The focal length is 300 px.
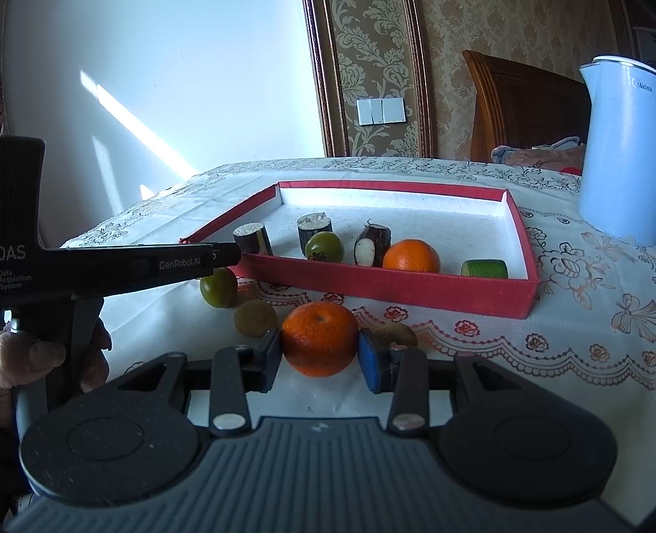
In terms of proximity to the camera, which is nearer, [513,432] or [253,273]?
[513,432]

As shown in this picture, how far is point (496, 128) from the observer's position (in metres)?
0.960

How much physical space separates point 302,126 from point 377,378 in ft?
3.267

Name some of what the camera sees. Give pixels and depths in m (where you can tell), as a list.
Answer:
- pale blue kettle [619, 131]
- loose green tomato [219, 287]: 0.237 m
- red tray [390, 287]: 0.214 m
- orange [320, 338]: 0.130 m

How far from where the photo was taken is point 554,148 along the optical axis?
3.289ft

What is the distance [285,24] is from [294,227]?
84.3 cm

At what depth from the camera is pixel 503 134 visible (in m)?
0.973

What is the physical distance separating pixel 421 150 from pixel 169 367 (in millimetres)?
1138

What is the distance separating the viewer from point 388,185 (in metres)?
0.368

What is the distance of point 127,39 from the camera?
0.691 m

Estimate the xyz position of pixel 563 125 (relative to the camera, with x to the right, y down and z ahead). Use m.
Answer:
(1.238, -0.677, 1.054)

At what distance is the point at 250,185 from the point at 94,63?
85.9 centimetres

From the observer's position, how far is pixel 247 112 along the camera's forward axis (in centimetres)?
91.5

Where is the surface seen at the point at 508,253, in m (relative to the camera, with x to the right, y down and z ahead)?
(0.180, -0.005, 0.250)

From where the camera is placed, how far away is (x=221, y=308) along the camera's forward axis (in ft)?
0.812

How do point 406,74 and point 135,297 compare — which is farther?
point 406,74

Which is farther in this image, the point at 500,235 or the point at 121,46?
the point at 121,46

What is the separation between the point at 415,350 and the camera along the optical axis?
0.091 metres
